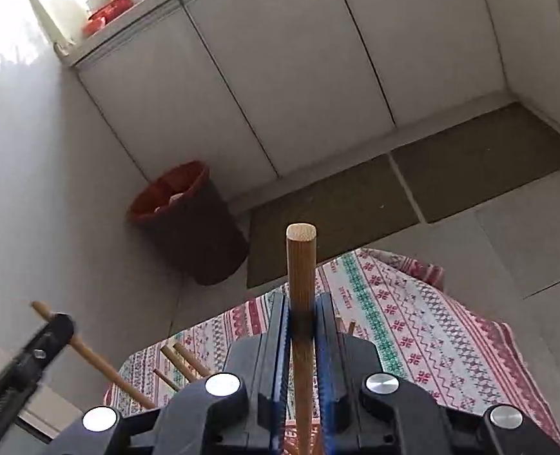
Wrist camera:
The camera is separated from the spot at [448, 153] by 110 cm.
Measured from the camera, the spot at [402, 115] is 113 cm away.
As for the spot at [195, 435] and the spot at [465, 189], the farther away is the spot at [465, 189].
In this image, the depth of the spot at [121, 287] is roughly 96 cm.
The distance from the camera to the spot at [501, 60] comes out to 99 cm.
